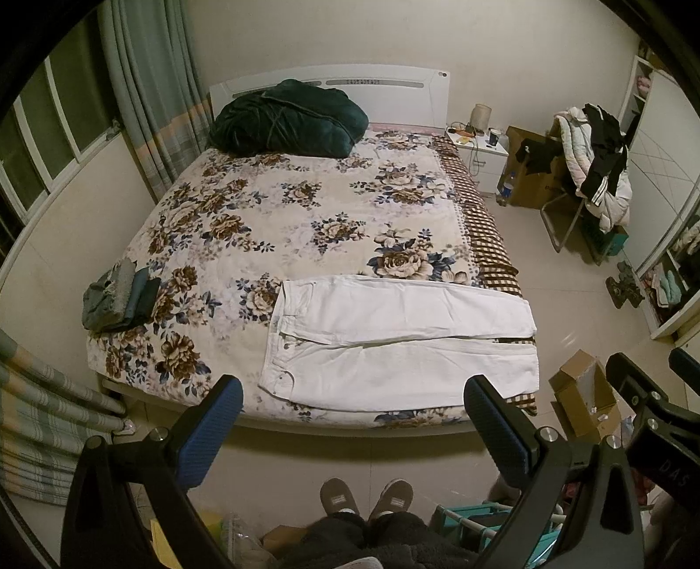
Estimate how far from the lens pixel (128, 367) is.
about 0.674 m

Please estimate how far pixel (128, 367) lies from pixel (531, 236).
about 2.434 m

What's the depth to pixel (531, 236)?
about 1.648 m

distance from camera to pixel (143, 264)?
about 0.906 m

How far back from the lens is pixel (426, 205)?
about 1.057 m

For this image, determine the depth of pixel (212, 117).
about 1.630 m

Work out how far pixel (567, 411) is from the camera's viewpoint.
about 0.860 m

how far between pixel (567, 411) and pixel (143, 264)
about 2.058 m

